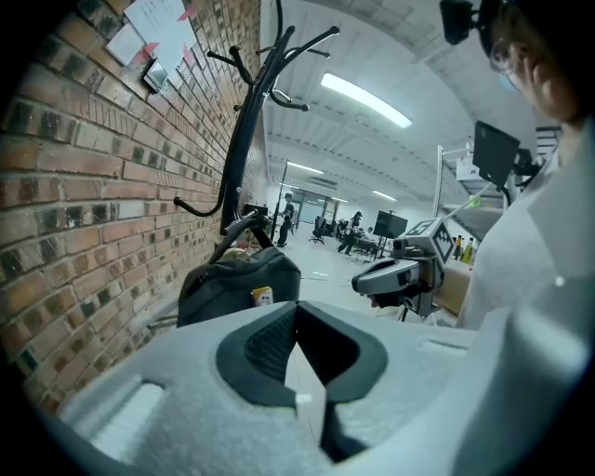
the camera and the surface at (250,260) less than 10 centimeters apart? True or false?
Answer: false
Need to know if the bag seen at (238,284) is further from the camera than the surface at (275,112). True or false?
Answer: false
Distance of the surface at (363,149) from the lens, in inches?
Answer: approx. 114.8 inches
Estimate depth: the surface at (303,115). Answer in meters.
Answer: approx. 2.248 meters
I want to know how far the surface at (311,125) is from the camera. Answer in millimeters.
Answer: approx. 2511 millimeters
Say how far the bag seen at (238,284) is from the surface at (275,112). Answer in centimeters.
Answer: approx. 332.6 centimeters
